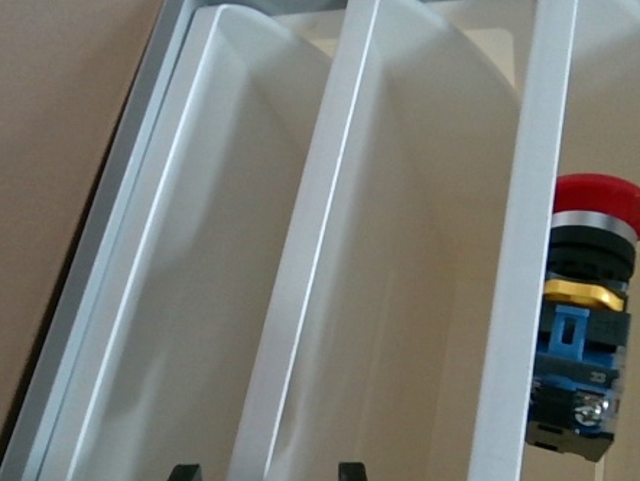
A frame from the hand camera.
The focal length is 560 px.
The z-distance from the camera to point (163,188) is 20.7 centimetres.
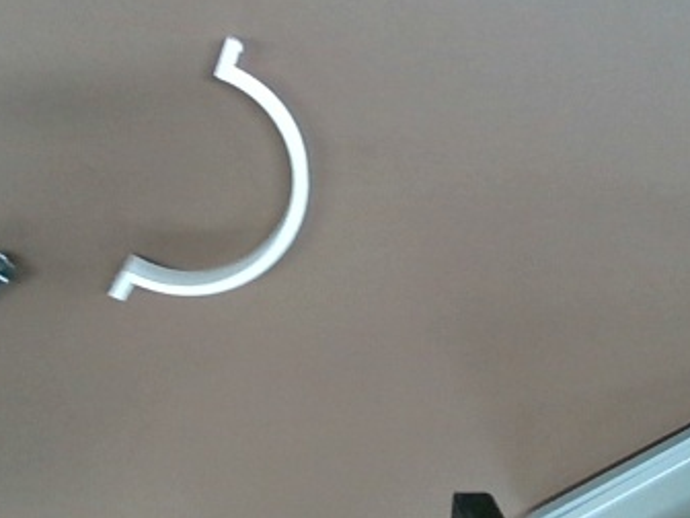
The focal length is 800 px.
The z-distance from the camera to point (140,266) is 54.3 centimetres.
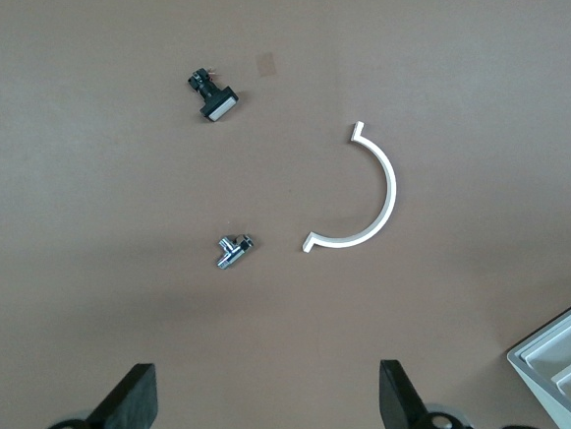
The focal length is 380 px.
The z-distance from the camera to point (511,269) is 56.3 centimetres.
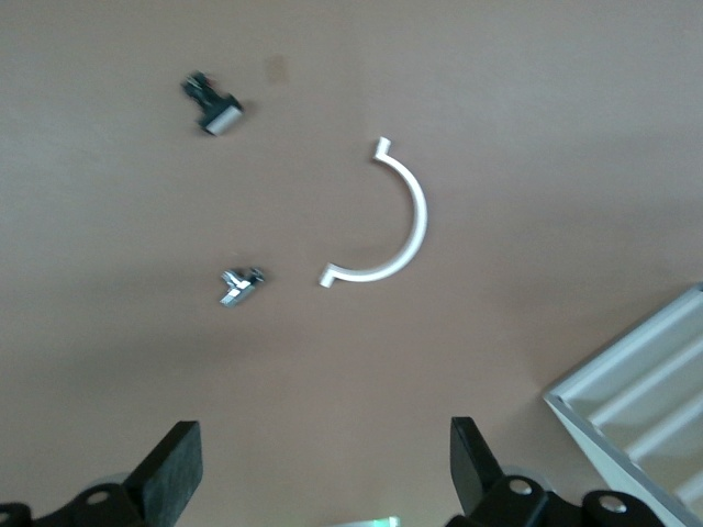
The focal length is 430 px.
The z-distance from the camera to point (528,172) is 54.6 centimetres.
